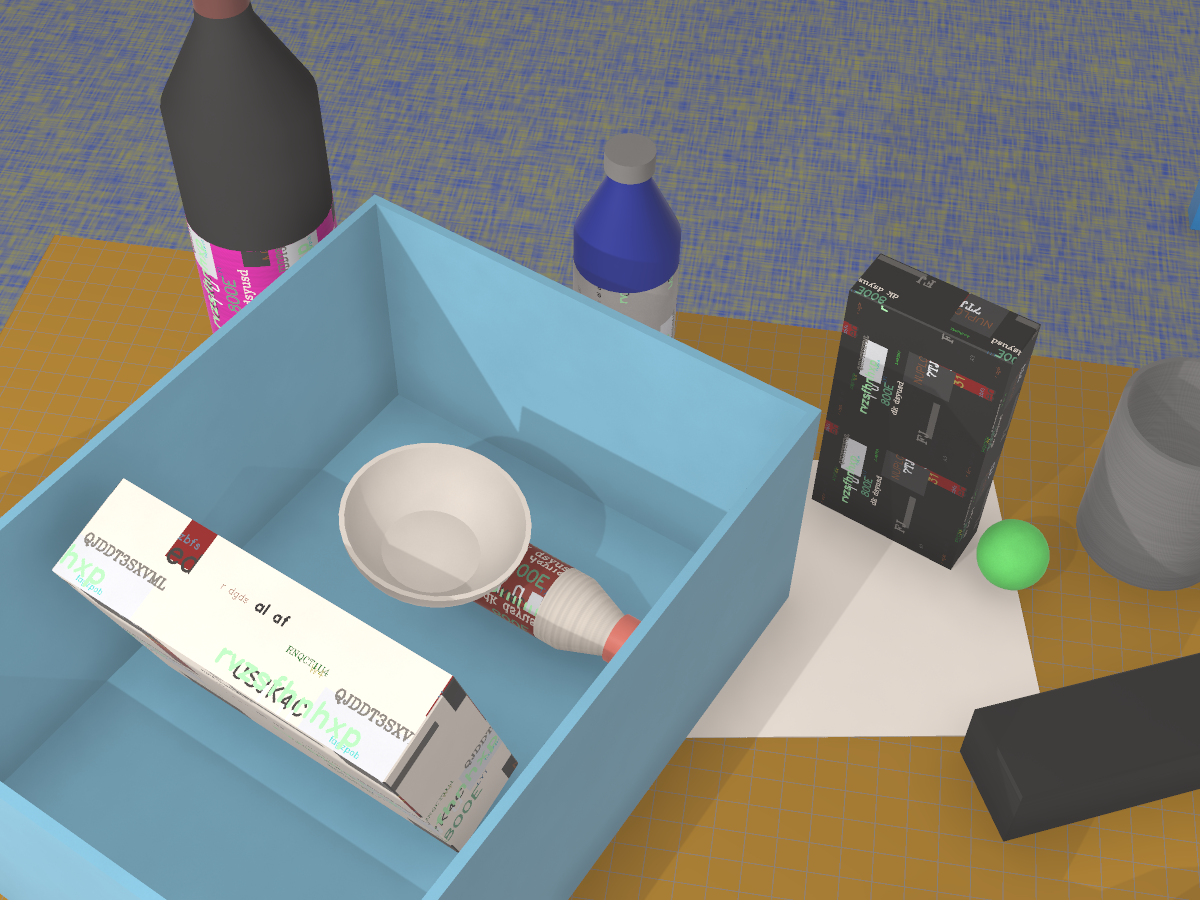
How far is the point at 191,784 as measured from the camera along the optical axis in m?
0.91

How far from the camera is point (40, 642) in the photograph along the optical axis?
876 mm

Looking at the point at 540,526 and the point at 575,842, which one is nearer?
the point at 575,842

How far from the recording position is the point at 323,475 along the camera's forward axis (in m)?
1.05

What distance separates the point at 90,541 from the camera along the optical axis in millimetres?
822

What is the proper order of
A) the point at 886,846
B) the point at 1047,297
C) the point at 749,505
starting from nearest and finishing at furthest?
the point at 749,505 < the point at 886,846 < the point at 1047,297

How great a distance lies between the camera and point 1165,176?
8.018 feet

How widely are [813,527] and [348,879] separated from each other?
358mm

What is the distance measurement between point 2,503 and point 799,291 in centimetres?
142.3

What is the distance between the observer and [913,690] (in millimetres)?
955

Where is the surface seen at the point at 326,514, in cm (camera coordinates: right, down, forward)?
(-17.1, 4.0, 102.8)

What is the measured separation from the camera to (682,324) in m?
1.15

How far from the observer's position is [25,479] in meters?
1.05

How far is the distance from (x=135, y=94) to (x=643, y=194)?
178.5cm

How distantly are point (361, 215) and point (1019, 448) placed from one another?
1.476 ft

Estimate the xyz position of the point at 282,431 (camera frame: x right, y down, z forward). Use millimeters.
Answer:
(-191, -11, 990)
